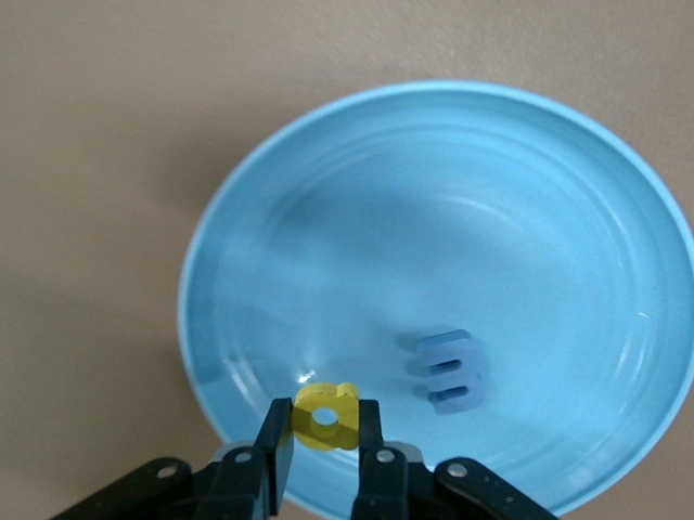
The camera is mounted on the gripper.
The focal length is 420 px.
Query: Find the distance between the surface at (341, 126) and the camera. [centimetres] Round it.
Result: 14 centimetres
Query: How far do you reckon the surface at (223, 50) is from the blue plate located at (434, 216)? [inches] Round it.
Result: 4 inches
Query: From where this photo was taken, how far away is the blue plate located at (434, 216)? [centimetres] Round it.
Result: 16 centimetres
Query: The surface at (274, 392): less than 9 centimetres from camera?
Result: No
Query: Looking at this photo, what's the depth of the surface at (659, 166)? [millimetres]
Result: 157 millimetres
